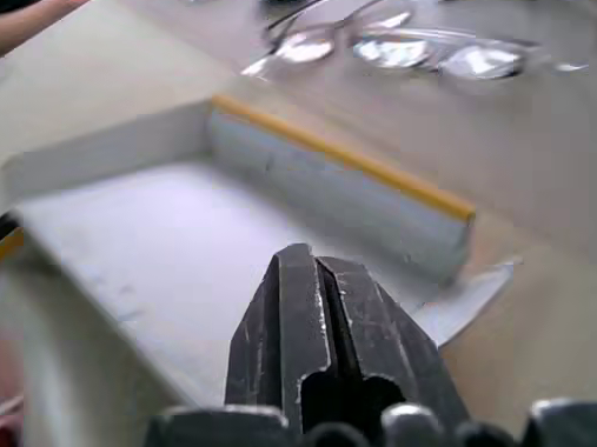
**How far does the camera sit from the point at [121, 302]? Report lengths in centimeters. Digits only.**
16.7

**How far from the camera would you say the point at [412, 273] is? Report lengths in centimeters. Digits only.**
18.8

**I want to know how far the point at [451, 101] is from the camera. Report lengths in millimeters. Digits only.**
246

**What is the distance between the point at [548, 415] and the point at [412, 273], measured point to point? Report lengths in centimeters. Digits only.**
13.1

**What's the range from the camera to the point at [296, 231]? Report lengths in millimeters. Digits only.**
220

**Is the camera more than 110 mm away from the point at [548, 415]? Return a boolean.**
false

